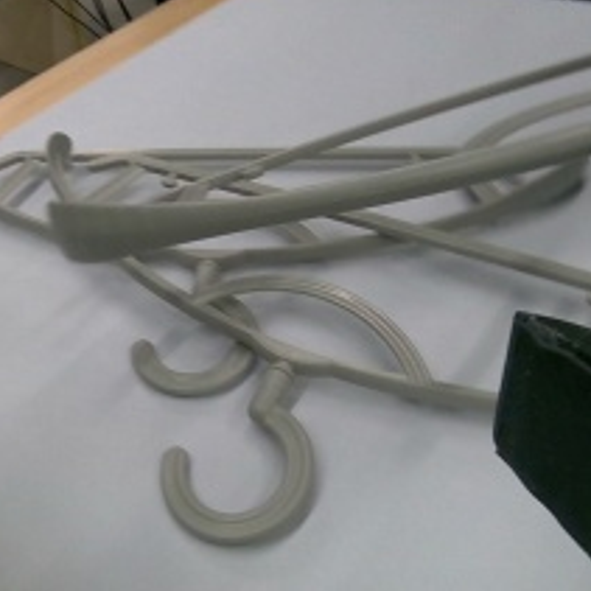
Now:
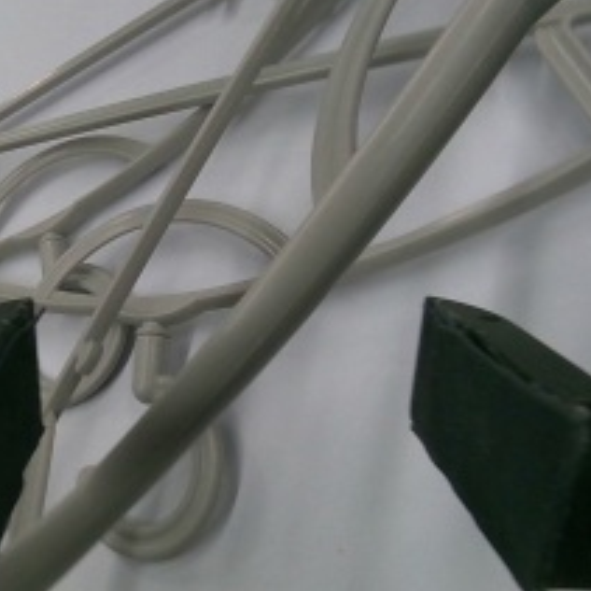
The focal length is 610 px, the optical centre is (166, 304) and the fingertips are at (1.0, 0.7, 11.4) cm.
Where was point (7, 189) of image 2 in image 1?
[189, 213]
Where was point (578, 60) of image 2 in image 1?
out of view
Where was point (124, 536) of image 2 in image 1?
[189, 507]
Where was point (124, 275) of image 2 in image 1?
[264, 321]
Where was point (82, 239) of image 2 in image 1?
[237, 279]
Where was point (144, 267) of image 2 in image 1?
[292, 322]
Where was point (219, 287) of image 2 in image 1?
[354, 364]
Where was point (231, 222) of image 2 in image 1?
[383, 324]
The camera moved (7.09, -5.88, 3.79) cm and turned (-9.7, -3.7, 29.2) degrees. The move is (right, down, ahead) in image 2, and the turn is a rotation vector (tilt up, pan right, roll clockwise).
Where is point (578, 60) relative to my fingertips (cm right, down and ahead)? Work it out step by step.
Same point in image 1: out of view, so can't triangulate
Estimated depth ≈ 18.8 cm
Right of the camera = (x − centre x) × depth / focal length = (578 − 166) × 18.8 / 610 = 12.7 cm
Down from the camera = (y − centre y) × depth / focal length = (60 − 304) × 18.8 / 610 = -7.5 cm
Offset = (right, down, depth) − fingertips = (12.7, -7.5, 18.8) − (1.0, 0.7, 11.4) = (11.7, -8.2, 7.4) cm
If I closed now, would that point be between the fingertips? no
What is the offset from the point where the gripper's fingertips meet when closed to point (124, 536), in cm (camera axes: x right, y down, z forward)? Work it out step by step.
Same point in image 1: (189, 507)
Lens distortion: small
Corrected for the turn = (189, 507) rotated by (9.7, 3.7, -29.2) degrees = (294, 358)
Disparity in y = 358 − 536 = -178 px
Pixels from centre = 358 − 304 = 54 px
Depth = (focal length × move down − pixels from centre × move ahead) / disparity = (610 × (-5.88) − 54 × 3.79) / (-178) = (-3586.8 − 204.66) / (-178) = -3791.46 / (-178) = 21.3 cm
Right of the camera = (x − centre x) × depth / focal length = (124 − 166) × 21.3 / 610 = -1.5 cm
Down from the camera = (y − centre y) × depth / focal length = (536 − 304) × 21.3 / 610 = 8.1 cm
Offset = (right, down, depth) − fingertips = (-1.5, 8.1, 21.3) − (1.0, 0.7, 11.4) = (-2.5, 7.4, 9.9) cm
If I closed now, would that point be between the fingertips? no
